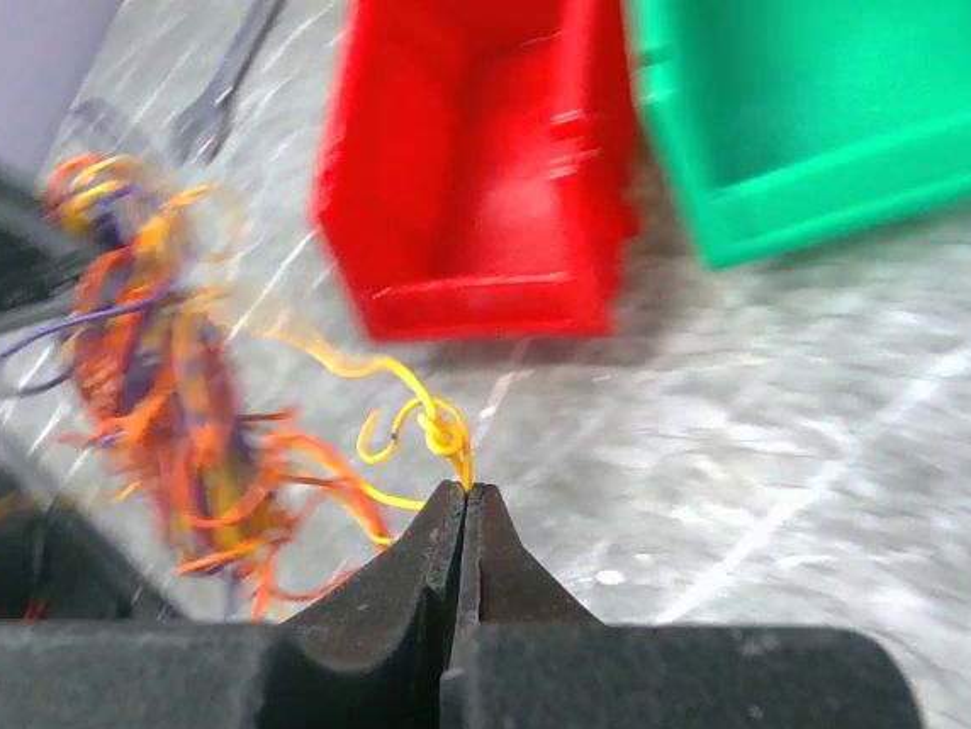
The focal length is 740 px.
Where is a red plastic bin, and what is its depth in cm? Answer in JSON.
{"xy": [474, 216], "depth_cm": 36.7}
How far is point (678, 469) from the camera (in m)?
0.287
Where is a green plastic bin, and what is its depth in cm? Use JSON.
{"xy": [844, 114], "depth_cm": 28.8}
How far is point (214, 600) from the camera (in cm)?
39.1
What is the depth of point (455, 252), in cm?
36.7
